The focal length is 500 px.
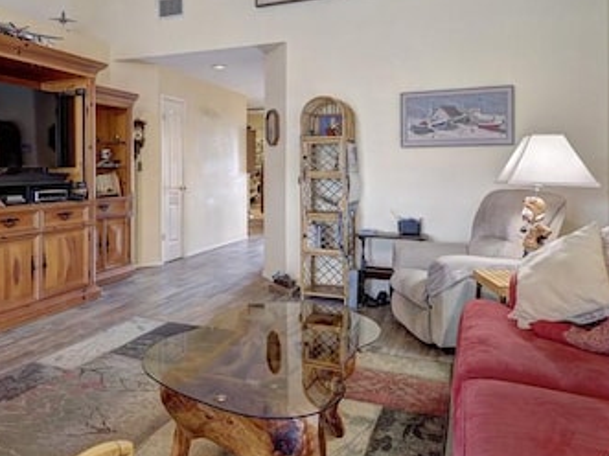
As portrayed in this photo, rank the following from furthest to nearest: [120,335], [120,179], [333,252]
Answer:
1. [120,179]
2. [333,252]
3. [120,335]

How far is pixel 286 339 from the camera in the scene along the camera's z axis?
2.45 meters

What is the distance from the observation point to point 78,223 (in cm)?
413

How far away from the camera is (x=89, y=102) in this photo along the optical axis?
4.21 metres

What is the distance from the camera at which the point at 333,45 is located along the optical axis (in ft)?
15.1

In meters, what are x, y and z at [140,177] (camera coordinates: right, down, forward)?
(-2.01, -0.63, 5.84)

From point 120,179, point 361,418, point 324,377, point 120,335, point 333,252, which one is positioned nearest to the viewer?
point 324,377

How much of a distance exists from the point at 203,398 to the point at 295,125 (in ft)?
11.3

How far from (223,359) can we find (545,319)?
1348 millimetres

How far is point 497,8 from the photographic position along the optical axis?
4189 millimetres

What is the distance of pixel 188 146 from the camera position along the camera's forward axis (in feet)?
21.6

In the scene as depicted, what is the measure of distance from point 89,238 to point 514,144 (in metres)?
3.70

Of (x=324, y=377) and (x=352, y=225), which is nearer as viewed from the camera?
(x=324, y=377)

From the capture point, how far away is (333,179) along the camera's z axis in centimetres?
443

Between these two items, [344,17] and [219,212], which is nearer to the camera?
[344,17]

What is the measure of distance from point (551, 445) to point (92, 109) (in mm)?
4136

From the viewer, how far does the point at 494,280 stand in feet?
9.14

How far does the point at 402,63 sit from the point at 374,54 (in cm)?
26

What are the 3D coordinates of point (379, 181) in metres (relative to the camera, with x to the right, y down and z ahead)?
(0.65, -0.46, 4.67)

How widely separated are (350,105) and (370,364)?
2443 mm

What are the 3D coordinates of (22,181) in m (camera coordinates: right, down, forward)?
(-2.28, -0.38, 3.77)

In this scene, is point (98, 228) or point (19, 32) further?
point (98, 228)

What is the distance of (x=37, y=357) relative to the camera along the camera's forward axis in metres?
3.04
